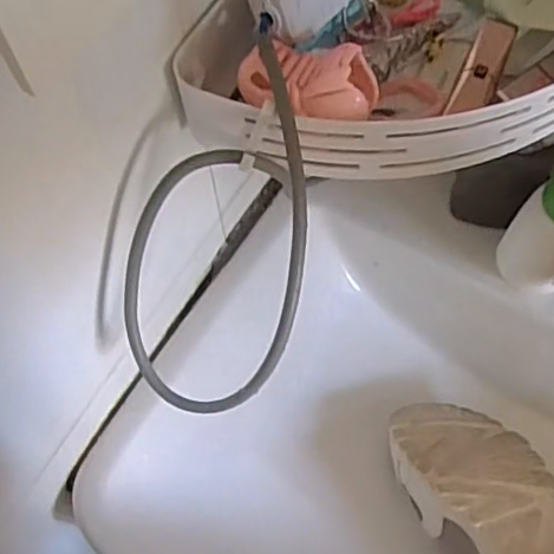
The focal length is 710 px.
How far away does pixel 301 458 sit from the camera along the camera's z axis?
2.052 ft

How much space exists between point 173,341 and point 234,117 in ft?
0.738

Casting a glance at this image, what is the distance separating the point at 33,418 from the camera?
1.538 feet

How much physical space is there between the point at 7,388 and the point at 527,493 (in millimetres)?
411

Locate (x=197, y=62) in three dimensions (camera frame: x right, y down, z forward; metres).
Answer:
(-0.046, -0.124, 0.428)

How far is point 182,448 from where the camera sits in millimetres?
578

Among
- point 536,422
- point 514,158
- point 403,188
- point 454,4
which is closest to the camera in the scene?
point 454,4

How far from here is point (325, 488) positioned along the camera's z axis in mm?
628

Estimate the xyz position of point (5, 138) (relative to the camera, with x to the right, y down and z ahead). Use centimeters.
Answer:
(-11.8, -5.9, 31.5)

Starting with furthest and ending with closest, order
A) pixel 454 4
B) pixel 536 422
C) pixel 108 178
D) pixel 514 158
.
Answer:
pixel 536 422 > pixel 514 158 > pixel 454 4 > pixel 108 178

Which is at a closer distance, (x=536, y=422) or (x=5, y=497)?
(x=5, y=497)

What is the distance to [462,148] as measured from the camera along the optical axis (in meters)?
0.415

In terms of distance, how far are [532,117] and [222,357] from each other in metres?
0.293

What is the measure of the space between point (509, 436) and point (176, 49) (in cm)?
43.1

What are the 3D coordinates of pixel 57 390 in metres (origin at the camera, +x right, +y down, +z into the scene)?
(-0.147, 0.076, 0.471)

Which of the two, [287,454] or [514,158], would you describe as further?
[287,454]

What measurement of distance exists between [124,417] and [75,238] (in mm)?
202

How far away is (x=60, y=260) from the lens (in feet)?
1.301

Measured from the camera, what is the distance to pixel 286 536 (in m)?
0.604

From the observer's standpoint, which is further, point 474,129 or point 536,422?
point 536,422

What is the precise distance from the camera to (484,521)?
0.551m

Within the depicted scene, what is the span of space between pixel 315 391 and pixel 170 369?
14.7 centimetres

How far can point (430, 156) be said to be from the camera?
41.5 cm
